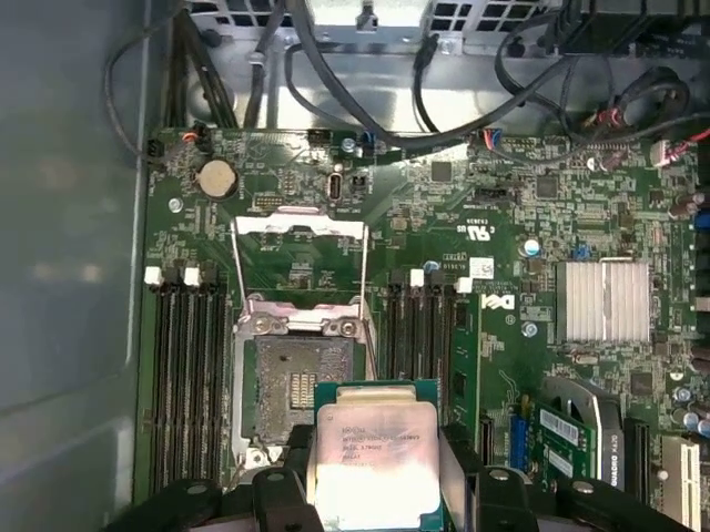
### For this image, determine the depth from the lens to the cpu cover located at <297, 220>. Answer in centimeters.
Roughly 24 centimeters

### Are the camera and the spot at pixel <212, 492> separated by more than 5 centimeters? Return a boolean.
True

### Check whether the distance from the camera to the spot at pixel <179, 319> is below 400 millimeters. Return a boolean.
True

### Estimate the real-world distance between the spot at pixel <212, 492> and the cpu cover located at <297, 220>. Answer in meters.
Roughly 0.16 meters

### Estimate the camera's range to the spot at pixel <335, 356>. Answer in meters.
Roughly 0.23 meters

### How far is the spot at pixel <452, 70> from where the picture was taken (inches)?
Roughly 10 inches

